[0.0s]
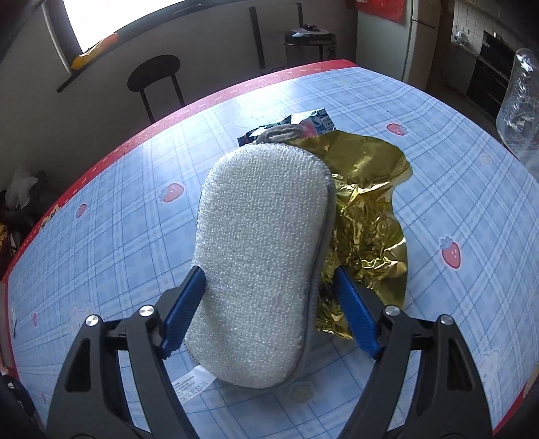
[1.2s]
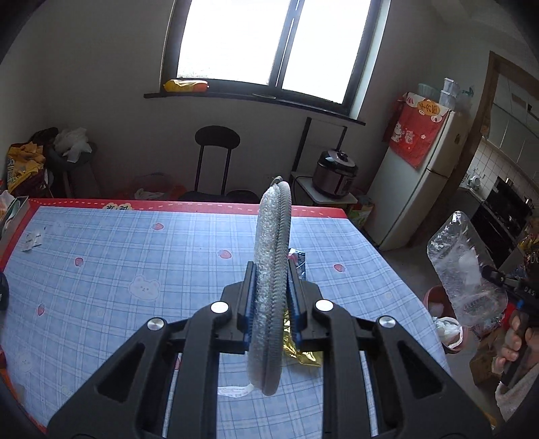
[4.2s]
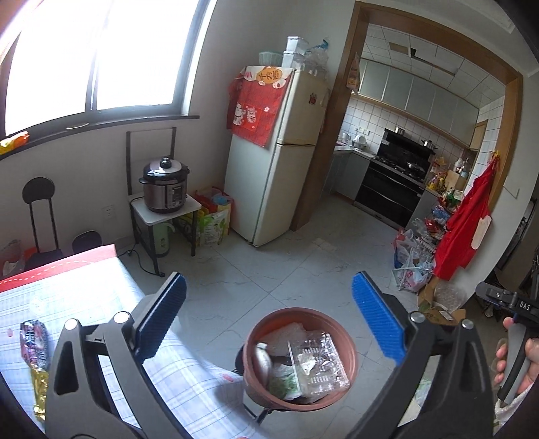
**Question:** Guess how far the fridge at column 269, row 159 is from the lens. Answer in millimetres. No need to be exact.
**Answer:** ~1349 mm

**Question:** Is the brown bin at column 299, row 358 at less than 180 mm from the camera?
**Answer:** nope

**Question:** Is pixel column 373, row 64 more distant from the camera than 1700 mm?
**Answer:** yep

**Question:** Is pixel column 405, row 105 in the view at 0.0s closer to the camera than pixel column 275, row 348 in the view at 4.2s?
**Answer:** yep

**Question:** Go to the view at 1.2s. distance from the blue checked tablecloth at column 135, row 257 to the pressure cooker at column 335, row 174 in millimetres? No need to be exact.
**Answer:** ~1164 mm

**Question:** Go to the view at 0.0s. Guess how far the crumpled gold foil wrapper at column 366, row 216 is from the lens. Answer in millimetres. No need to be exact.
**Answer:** ~107 mm

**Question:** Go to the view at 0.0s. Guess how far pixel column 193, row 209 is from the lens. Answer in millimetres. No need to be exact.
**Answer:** ~177 mm

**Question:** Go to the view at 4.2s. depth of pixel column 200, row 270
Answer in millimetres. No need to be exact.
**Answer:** ~1373 mm

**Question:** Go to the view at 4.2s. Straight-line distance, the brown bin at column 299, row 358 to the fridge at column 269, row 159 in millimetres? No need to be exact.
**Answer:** ~1193 mm

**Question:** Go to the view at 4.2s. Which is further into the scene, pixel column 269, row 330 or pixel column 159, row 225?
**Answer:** pixel column 159, row 225

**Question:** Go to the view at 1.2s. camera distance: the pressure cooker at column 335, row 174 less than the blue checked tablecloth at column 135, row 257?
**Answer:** nope

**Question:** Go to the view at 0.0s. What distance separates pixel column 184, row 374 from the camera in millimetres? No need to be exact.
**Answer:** ~107 mm

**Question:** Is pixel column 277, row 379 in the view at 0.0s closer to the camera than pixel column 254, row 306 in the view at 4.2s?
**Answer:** yep

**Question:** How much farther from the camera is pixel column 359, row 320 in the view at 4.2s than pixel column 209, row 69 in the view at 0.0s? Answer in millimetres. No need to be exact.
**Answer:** 372 mm

